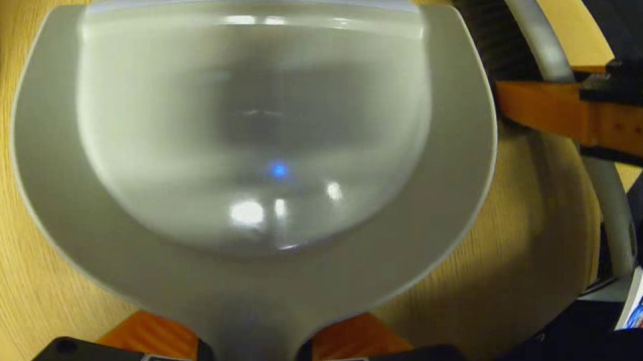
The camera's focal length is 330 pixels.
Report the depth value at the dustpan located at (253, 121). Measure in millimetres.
156 millimetres.
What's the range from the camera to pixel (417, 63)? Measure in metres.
0.169 metres.
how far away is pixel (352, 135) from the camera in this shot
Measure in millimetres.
166 millimetres.
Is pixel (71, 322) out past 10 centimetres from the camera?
Yep.
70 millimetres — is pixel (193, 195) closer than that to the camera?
Nope.
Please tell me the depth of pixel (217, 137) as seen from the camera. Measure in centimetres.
15.2 centimetres.
